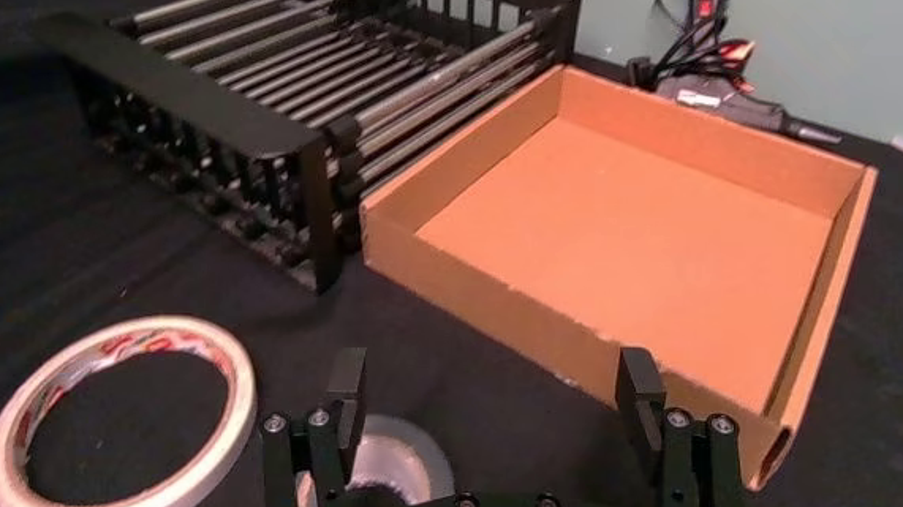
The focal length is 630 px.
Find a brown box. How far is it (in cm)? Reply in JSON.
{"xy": [600, 217], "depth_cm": 36.0}
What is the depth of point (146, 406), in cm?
25.2
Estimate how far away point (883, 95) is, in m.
0.43
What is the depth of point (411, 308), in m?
0.30
